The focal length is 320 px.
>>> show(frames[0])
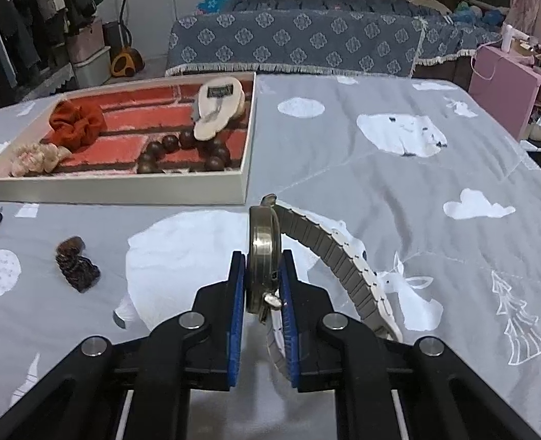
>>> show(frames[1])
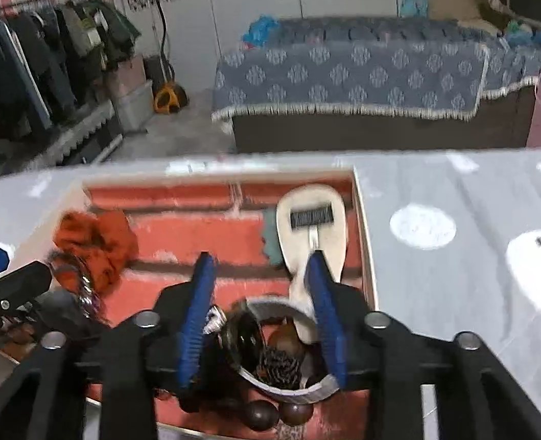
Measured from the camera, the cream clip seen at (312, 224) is 23 centimetres away.
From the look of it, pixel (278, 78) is 124 centimetres from the camera.
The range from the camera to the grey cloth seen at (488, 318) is 18 centimetres.
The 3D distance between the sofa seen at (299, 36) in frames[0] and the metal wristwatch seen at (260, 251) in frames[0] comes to 147 centimetres.
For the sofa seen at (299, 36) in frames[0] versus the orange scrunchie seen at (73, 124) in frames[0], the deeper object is the sofa.
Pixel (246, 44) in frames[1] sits 209 centimetres from the camera.
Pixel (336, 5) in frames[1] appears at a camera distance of 258 centimetres.
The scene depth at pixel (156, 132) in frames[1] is 250 centimetres.
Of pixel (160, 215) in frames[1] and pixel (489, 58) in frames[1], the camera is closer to pixel (160, 215) in frames[1].
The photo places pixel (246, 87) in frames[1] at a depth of 127 centimetres.
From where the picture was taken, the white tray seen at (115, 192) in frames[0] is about 26 centimetres away.
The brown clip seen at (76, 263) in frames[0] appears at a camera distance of 20 centimetres.
